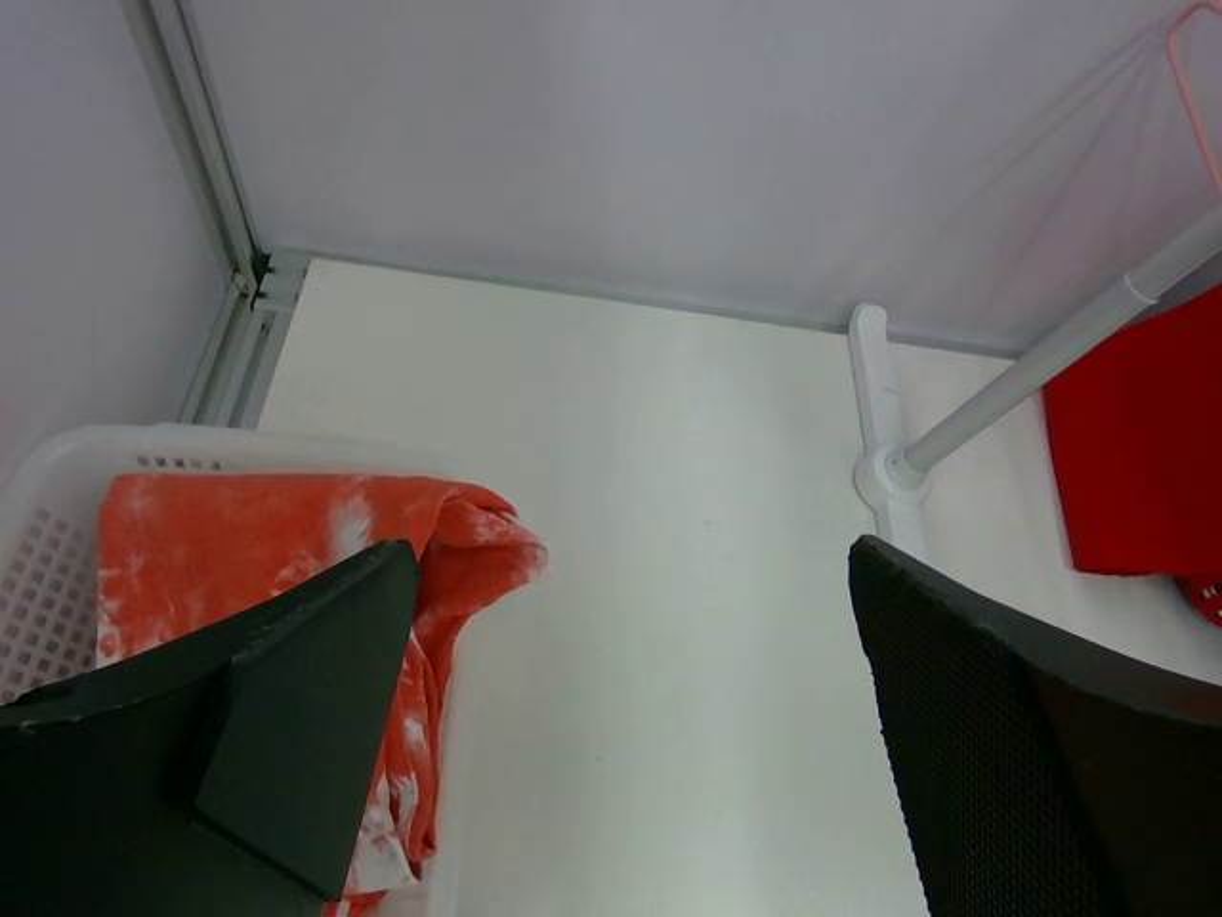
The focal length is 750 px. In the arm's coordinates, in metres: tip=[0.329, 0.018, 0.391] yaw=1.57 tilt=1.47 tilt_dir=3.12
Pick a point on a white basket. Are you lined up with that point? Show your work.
White basket: pixel (58, 488)
Going straight down, the gripper lands at: (519, 829)
Error right in the picture ≈ -0.281 m
Error up in the picture ≈ 0.153 m
Picture right, in the arm's axes = (cos(yaw), sin(yaw)) = (cos(1.57), sin(1.57)) = (0.001, 1.000)
Picture up, in the arm's axes = (-sin(yaw), cos(yaw)) = (-1.000, 0.001)
Move = error right * picture right + error up * picture up = -0.281 * (0.001, 1.000) + 0.153 * (-1.000, 0.001) = (-0.153, -0.281) m
Target = tip + move = (0.329, 0.018) + (-0.153, -0.281) = (0.176, -0.263) m
Distance to move = sqrt((-0.153)^2 + (-0.281)^2) = 0.320 m
Lined up (within 0.02 m)? 0.320 >= 0.02, so no
